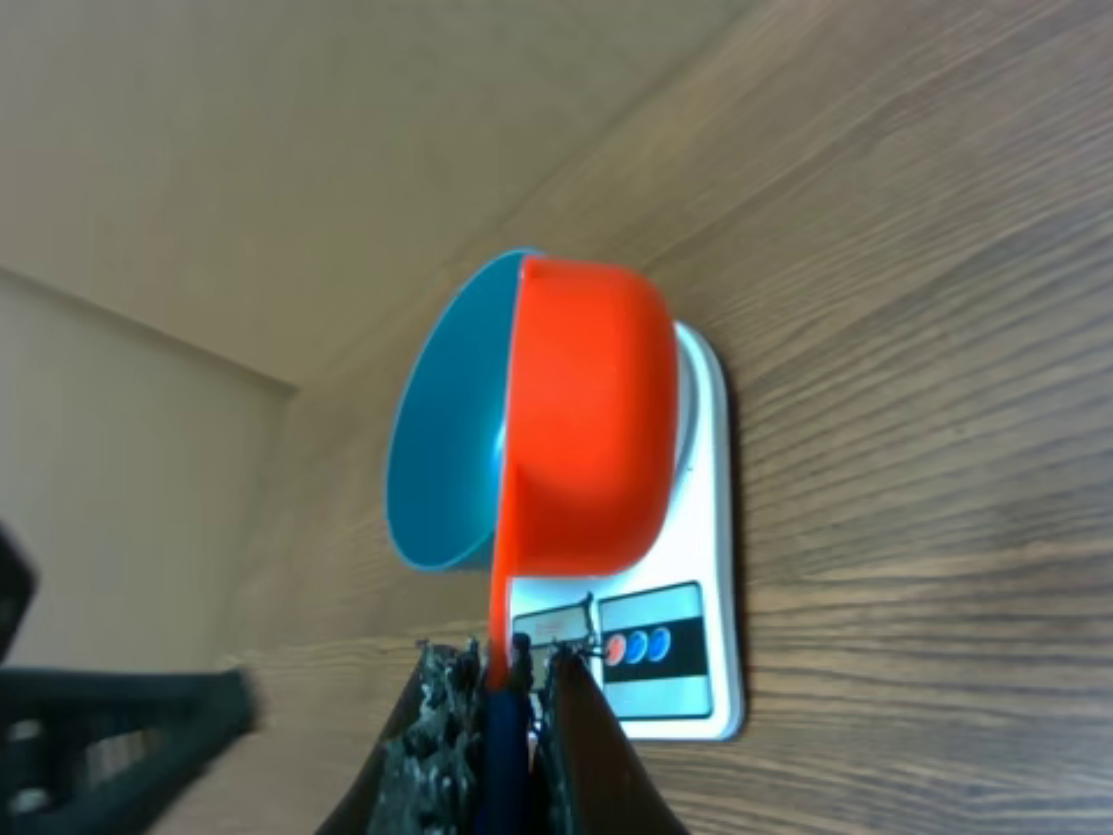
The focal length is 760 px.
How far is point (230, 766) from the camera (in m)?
0.785
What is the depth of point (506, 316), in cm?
42.7
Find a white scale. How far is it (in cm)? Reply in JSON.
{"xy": [666, 671], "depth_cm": 32.4}
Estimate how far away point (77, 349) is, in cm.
94.3
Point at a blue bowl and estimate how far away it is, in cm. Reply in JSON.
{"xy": [446, 455], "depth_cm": 44.5}
